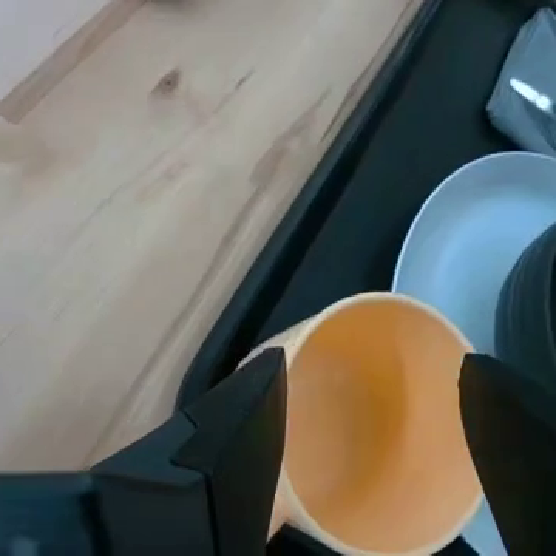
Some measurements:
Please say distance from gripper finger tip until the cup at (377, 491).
approximately 12.8 cm
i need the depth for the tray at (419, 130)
approximately 32.8 cm
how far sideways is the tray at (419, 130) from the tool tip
4.8 cm right
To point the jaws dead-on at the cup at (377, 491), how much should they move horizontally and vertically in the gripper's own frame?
1.1 cm right, 10.3 cm down
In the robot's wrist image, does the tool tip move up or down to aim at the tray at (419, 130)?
up
